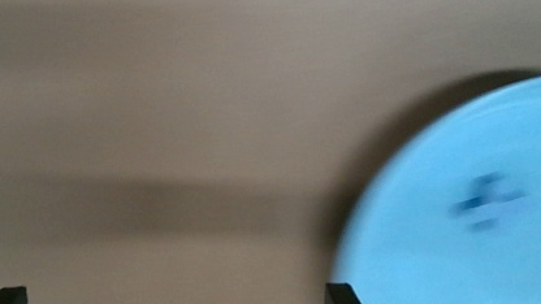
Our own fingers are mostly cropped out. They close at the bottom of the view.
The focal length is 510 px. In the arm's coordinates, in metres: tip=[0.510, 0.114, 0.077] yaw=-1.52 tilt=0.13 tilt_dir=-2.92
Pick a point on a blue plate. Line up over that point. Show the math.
Blue plate: at (519, 238)
Spot straight below the gripper: (181, 193)
Error right in the image ~ 0.171 m
Error up in the image ~ -0.029 m
Image right, in the arm's axes = (cos(yaw), sin(yaw)) = (cos(-1.52), sin(-1.52)) = (0.051, -0.999)
Image up, in the arm's axes = (-sin(yaw), cos(yaw)) = (0.999, 0.051)
Move = error right * image right + error up * image up = 0.171 * (0.051, -0.999) + (-0.029) * (0.999, 0.051) = (-0.020, -0.172) m
Goal = tip + move = (0.510, 0.114) + (-0.020, -0.172) = (0.490, -0.058) m
Distance to move = sqrt((-0.020)**2 + (-0.172)**2) = 0.173 m
Lined up to begin with (within 0.02 m)? 0.173 >= 0.02, so no
